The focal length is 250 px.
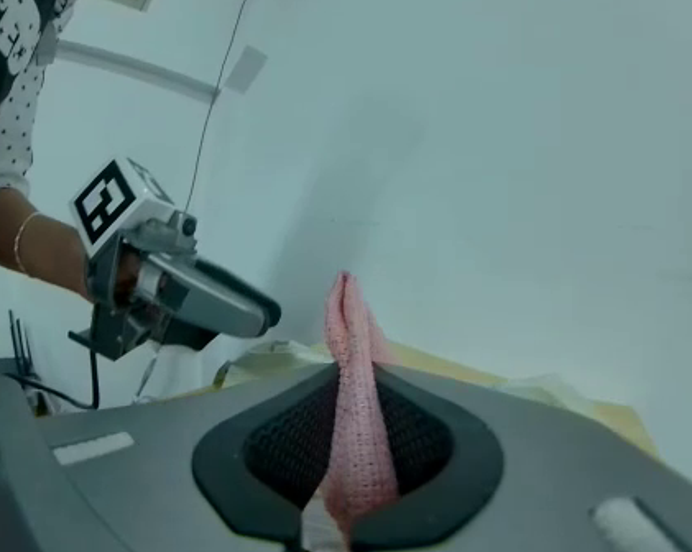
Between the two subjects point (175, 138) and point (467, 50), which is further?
point (175, 138)

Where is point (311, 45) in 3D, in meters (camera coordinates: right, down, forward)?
(-0.124, -0.767, 0.620)

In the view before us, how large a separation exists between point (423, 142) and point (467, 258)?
258 mm

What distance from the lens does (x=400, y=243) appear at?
0.513m

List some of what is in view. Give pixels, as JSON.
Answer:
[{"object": "cloth", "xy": [354, 347]}]

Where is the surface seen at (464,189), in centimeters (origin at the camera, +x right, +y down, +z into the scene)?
(22.4, -15.9, 42.0)

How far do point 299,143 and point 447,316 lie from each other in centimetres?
61.7

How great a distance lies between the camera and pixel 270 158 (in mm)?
753

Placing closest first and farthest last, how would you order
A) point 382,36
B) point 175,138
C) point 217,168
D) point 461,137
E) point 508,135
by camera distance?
1. point 508,135
2. point 461,137
3. point 382,36
4. point 175,138
5. point 217,168

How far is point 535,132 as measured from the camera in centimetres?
32.5

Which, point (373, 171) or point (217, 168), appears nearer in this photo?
point (373, 171)

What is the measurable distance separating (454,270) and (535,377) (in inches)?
9.71

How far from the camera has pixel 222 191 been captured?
959mm

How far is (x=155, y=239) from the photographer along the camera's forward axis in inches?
6.62

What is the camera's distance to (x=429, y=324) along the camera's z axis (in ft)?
1.593

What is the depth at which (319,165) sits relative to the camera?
63.0 cm

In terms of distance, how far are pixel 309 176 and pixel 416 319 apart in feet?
1.538

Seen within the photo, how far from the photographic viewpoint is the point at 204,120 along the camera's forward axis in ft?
2.715
